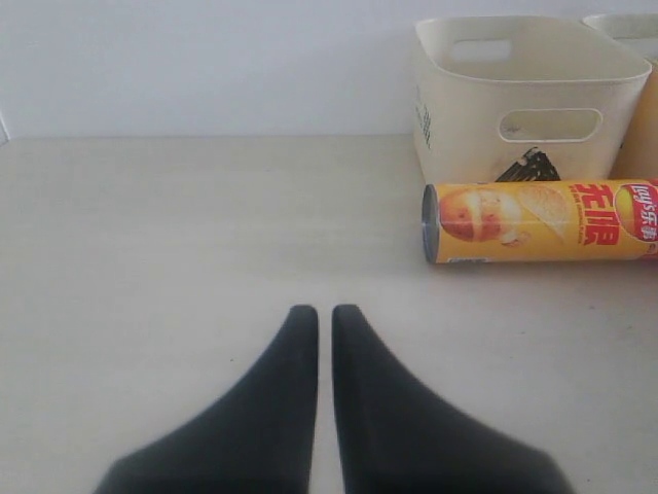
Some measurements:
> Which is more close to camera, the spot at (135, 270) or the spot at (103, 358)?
the spot at (103, 358)
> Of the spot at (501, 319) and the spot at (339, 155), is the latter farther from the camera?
yes
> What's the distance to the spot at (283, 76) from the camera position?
25 in
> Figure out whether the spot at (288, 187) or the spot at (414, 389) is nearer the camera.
the spot at (414, 389)
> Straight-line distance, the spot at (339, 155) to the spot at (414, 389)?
22 in
